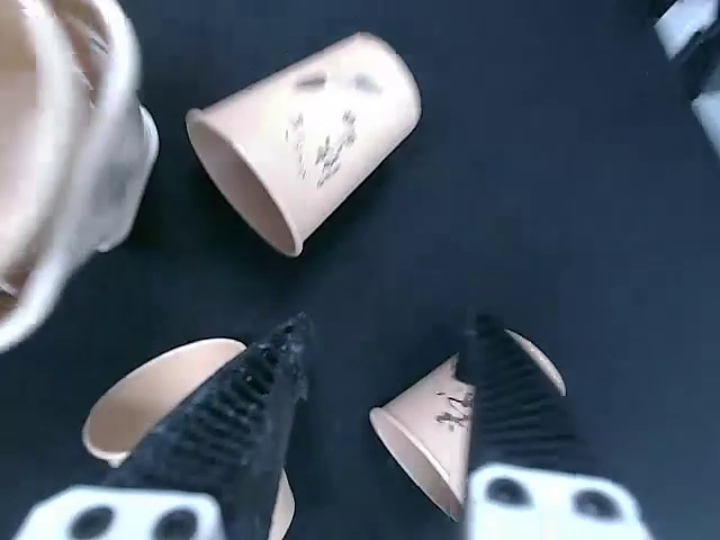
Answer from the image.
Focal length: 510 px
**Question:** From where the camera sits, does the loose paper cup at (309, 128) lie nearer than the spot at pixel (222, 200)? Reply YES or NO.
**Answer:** YES

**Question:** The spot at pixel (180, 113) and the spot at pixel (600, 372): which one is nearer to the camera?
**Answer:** The spot at pixel (180, 113)

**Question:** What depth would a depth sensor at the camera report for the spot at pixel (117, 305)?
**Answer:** Roughly 9.7 inches

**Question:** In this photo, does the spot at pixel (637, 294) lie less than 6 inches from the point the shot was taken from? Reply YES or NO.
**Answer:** NO

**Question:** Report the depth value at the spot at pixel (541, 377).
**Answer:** Roughly 4.1 inches

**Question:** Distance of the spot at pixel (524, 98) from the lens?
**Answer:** Roughly 12.0 inches

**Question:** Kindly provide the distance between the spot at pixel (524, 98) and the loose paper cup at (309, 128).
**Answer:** Roughly 6.4 inches

